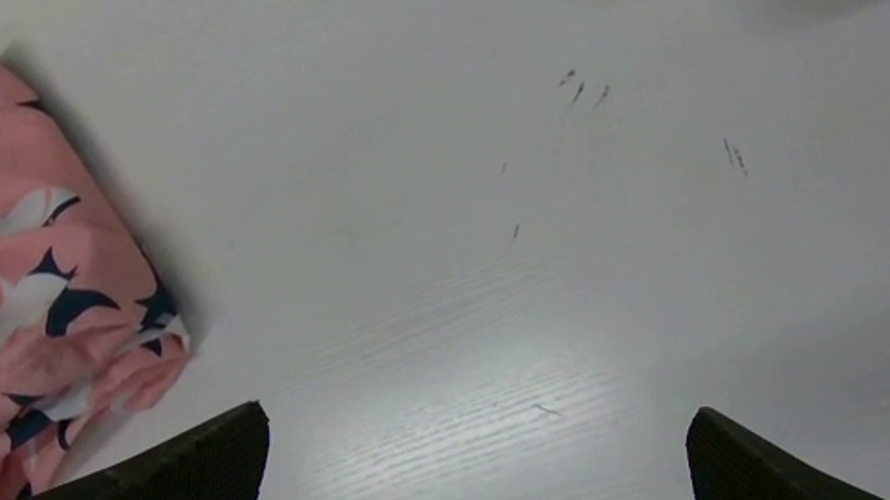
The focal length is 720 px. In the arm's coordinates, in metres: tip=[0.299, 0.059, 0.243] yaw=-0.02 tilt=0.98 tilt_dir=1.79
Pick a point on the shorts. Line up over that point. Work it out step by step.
Shorts: at (11, 317)
Going straight down, the gripper lands at: (650, 399)
Gap right in the picture: about -0.372 m
Gap up in the picture: about 0.047 m
Picture right, in the arm's axes = (cos(yaw), sin(yaw)) = (cos(-0.02), sin(-0.02)) = (1.000, -0.020)
Picture up, in the arm's axes = (-sin(yaw), cos(yaw)) = (0.020, 1.000)
Move = gap right * picture right + gap up * picture up = -0.372 * (1.000, -0.020) + 0.047 * (0.020, 1.000) = (-0.371, 0.054) m
New position = tip + move = (0.299, 0.059) + (-0.371, 0.054) = (-0.072, 0.113) m
Distance to move = sqrt((-0.371)^2 + 0.054^2) = 0.375 m
Already lined up (within 0.02 m)? 0.375 >= 0.02, so no
